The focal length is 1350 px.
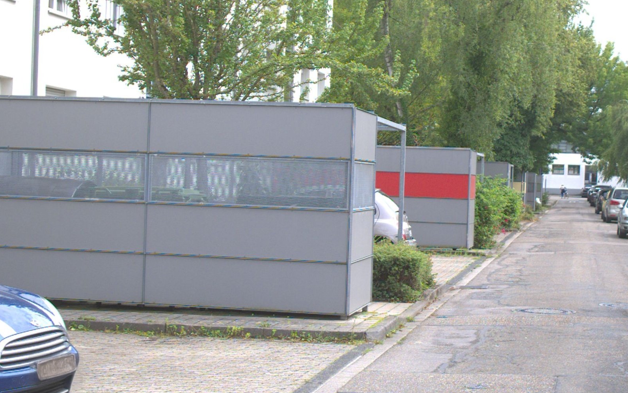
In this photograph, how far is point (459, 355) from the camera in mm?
12399

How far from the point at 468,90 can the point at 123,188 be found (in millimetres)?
32452

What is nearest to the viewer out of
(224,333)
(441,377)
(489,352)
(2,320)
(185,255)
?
(2,320)

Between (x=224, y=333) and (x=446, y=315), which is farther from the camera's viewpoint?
(x=446, y=315)

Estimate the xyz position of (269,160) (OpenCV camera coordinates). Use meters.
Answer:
(-0.48, -0.38, 14.44)

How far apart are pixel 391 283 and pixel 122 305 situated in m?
4.01

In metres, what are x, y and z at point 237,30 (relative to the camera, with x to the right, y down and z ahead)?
(-1.07, -2.31, 18.99)

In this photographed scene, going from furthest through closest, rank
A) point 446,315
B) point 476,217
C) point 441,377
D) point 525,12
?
point 525,12 > point 476,217 > point 446,315 > point 441,377

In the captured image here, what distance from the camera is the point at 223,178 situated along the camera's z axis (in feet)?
47.7

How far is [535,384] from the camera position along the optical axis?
409 inches

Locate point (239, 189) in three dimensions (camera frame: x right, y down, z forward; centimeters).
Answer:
(-80, -7, 1451)

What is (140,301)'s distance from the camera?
14.8 m

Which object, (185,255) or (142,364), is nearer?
(142,364)

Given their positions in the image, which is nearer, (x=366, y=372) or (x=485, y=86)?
(x=366, y=372)

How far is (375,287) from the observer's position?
15.5 metres

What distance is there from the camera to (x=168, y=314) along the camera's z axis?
46.9 feet

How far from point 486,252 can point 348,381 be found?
63.4ft

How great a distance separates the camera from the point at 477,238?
98.4ft

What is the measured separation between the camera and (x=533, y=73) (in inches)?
1731

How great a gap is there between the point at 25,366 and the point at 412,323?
26.4ft

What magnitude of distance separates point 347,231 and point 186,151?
77.3 inches

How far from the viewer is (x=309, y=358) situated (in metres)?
11.9

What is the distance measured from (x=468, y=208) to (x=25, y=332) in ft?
75.7
